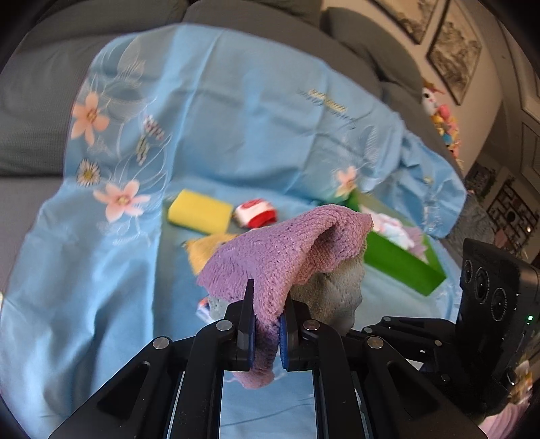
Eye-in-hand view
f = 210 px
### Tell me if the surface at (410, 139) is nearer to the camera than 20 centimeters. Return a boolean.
false

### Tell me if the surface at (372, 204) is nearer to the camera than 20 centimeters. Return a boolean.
false

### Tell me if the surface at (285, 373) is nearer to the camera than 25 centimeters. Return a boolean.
true

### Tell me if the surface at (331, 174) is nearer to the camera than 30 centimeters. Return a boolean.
false

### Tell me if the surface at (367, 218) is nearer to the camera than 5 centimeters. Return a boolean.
false

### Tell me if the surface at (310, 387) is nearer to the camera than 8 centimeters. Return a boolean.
false

